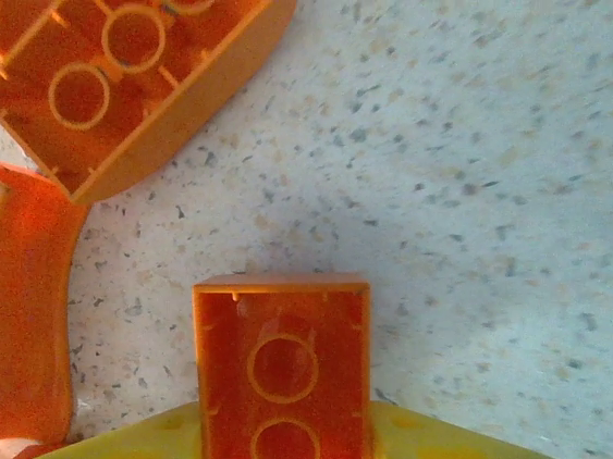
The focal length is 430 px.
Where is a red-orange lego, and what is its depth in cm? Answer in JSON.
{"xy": [292, 437], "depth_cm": 8.9}
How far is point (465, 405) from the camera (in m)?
0.103
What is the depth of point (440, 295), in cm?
10.2
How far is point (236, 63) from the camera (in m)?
0.089
